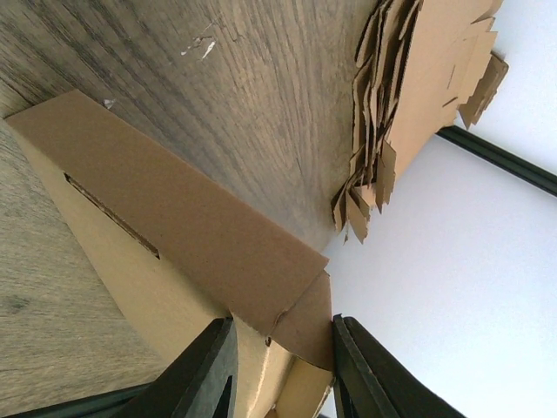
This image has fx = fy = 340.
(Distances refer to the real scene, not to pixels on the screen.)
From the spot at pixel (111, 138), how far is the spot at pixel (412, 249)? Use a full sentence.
The actual distance between the spot at pixel (111, 138) and the spot at pixel (412, 249) is close to 74.9cm.
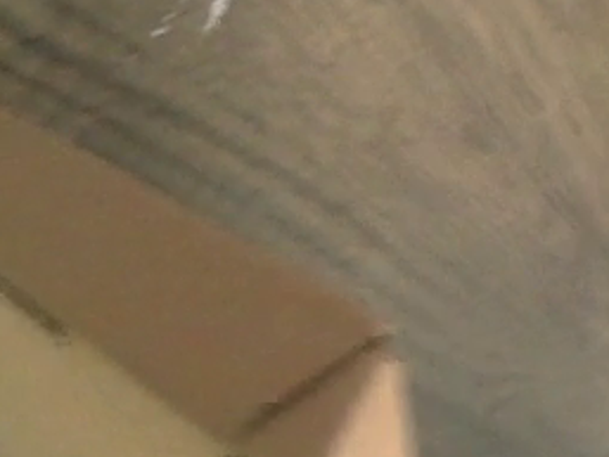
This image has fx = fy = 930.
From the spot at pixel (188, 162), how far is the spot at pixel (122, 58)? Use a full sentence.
The actual distance between the spot at pixel (188, 162) and the spot at pixel (122, 58) is close to 3.7cm.
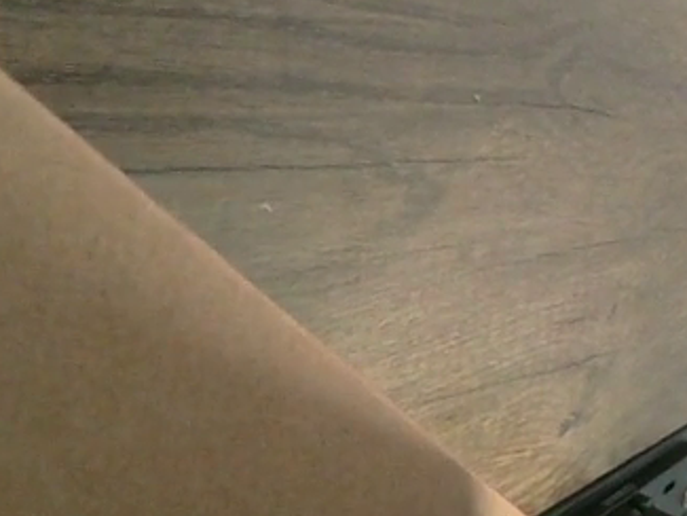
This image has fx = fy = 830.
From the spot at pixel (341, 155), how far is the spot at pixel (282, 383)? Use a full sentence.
The actual distance between the spot at pixel (341, 155) and the spot at pixel (282, 383) is close to 17.3cm.
